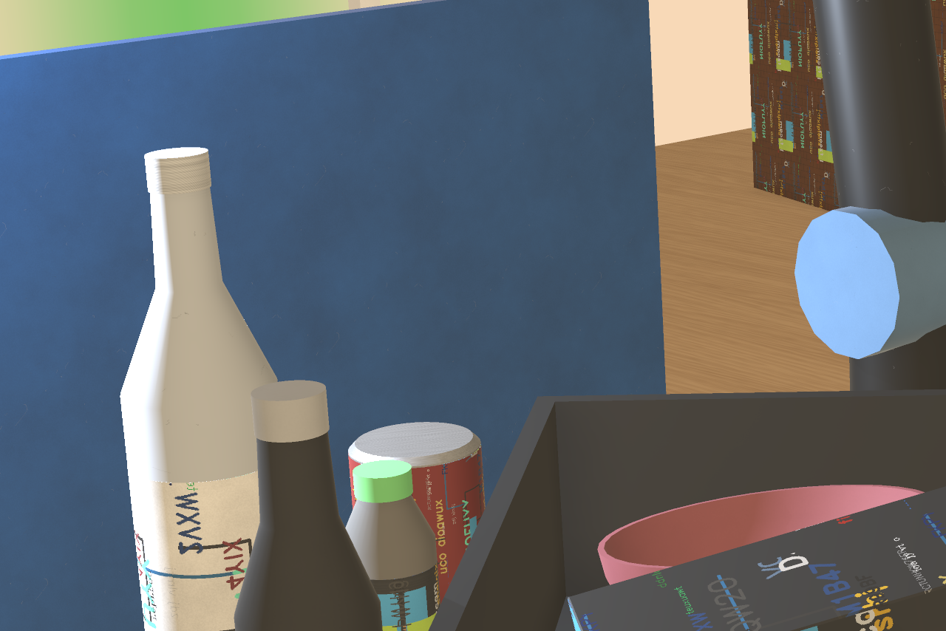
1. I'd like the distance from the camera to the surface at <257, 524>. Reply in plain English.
I'd estimate 1.04 meters.
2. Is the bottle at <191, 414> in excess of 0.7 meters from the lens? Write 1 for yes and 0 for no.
1
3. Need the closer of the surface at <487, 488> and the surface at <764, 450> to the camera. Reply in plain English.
The surface at <764, 450>, by the look of it.
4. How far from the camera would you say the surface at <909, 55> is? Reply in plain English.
It's roughly 1.22 meters from the lens.
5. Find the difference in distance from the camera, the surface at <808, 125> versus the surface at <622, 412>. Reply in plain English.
4.60 meters.
